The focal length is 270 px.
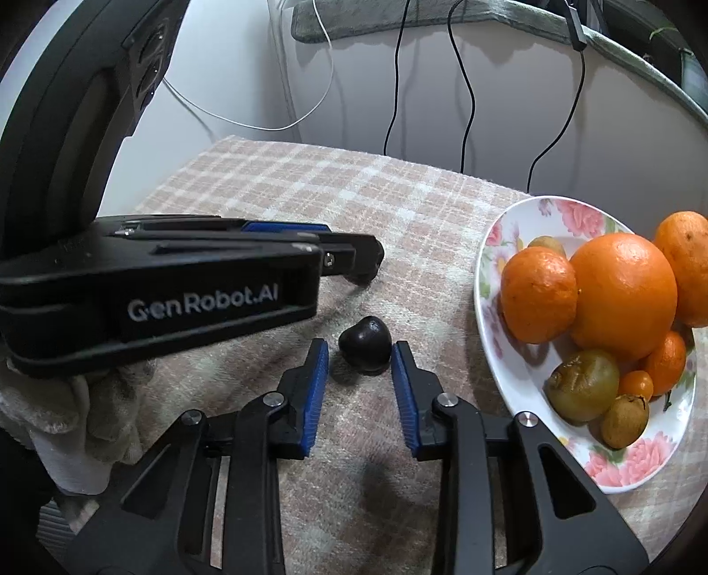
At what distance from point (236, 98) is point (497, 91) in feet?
1.260

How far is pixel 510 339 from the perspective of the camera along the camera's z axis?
3.94 inches

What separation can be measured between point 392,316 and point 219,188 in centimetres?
21.6

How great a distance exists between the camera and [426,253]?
164 mm

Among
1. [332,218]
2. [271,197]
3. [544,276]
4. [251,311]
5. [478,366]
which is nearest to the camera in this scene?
[251,311]

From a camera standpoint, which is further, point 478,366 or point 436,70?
point 436,70

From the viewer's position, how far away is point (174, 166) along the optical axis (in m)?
0.285

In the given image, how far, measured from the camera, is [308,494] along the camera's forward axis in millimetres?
87

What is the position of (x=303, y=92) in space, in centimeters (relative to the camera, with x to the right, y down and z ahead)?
(-9.6, -33.9, 40.1)

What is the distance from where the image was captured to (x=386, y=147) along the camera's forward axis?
0.426 metres

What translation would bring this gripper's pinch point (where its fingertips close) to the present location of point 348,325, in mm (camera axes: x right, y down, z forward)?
(-6, -13, 10)

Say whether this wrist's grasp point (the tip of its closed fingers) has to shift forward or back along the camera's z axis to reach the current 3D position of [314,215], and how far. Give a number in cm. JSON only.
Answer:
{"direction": "forward", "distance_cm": 6.2}

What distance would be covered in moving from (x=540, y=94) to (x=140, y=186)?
1.736 feet

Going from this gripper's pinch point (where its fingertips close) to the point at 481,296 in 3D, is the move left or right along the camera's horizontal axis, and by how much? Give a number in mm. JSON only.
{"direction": "right", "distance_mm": 50}

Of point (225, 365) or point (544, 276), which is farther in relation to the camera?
point (225, 365)

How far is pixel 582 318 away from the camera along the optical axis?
85mm

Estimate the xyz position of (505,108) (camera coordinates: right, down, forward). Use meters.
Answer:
(0.204, -0.236, 0.278)

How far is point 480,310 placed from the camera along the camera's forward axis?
99 millimetres

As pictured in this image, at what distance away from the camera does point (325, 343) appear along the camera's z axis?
116 millimetres

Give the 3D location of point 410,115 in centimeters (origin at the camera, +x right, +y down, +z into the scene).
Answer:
(8.3, -25.4, 36.0)

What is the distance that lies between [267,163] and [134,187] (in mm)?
184

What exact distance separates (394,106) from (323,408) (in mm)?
385

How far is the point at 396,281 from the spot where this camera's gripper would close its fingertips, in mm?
48

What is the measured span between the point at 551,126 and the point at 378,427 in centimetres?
40.5

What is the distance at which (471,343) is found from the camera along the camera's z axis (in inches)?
4.96

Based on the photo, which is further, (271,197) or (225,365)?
(271,197)

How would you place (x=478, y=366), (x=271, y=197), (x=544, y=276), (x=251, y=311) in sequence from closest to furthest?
(x=251, y=311), (x=544, y=276), (x=478, y=366), (x=271, y=197)
